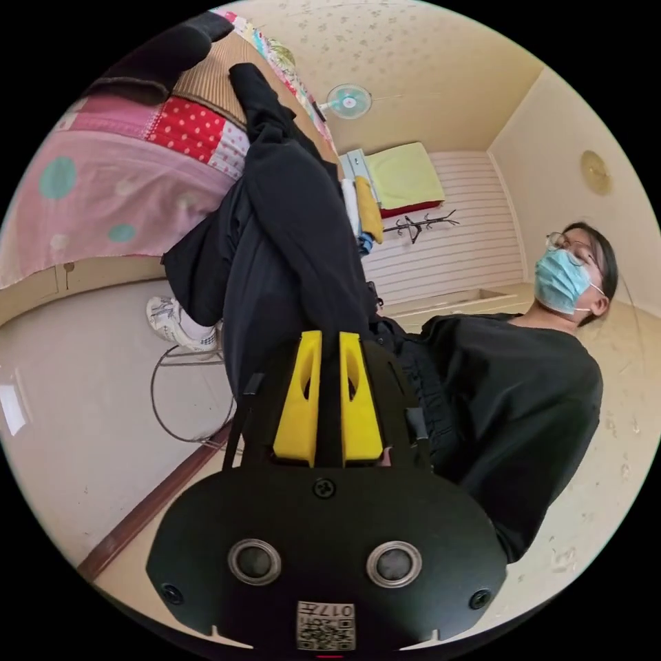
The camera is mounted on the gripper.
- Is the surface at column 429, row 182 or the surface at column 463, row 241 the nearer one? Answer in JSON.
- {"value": "surface at column 429, row 182"}
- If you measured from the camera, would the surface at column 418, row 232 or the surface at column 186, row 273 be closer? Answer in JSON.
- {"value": "surface at column 186, row 273"}
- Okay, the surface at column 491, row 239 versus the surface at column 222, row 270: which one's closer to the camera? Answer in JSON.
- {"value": "surface at column 222, row 270"}
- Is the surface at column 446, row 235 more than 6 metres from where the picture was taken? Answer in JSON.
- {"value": false}
